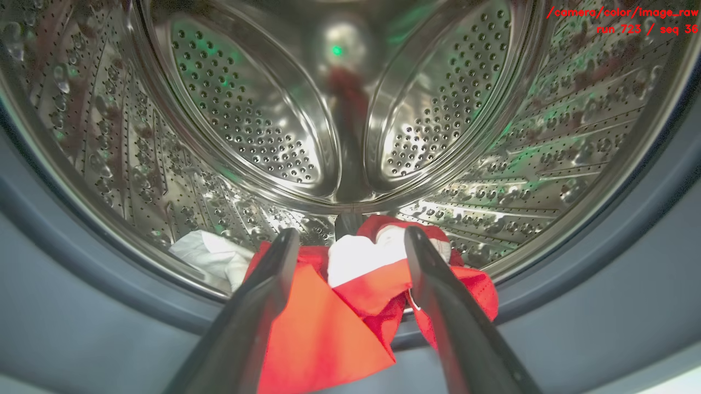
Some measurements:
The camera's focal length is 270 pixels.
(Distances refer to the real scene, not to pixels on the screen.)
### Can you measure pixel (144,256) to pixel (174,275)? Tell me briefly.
Close to 25 mm.

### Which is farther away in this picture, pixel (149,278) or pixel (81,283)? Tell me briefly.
pixel (149,278)

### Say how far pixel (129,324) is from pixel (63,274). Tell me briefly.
Looks like 44 mm.

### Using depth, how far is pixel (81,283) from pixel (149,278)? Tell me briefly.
38 mm

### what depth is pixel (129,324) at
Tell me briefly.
Its depth is about 150 mm.

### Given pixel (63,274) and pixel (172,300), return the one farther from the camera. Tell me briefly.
Pixel (172,300) is the more distant one.

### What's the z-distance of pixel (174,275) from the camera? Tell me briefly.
I'd say 185 mm.

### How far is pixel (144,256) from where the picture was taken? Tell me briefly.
It's about 182 mm away.

